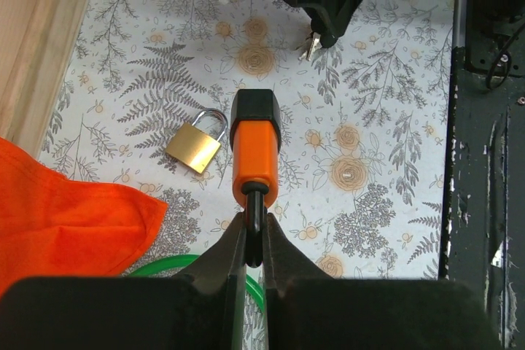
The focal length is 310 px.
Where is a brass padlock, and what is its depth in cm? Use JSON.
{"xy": [193, 147], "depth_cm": 32.9}
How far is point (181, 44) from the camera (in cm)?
37.1
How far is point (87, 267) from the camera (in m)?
0.311
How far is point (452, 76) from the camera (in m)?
0.376
